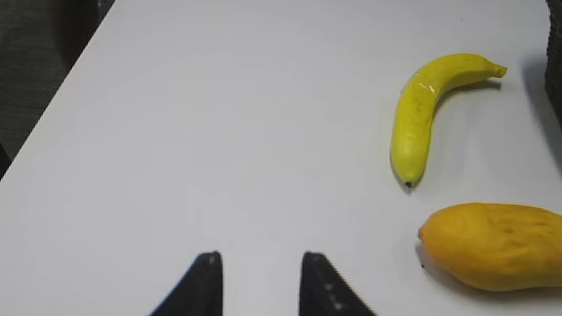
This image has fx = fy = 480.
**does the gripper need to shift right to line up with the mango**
yes

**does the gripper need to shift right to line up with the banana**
yes

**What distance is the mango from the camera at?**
approximately 0.300 m

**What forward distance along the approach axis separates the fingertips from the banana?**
approximately 0.293 m

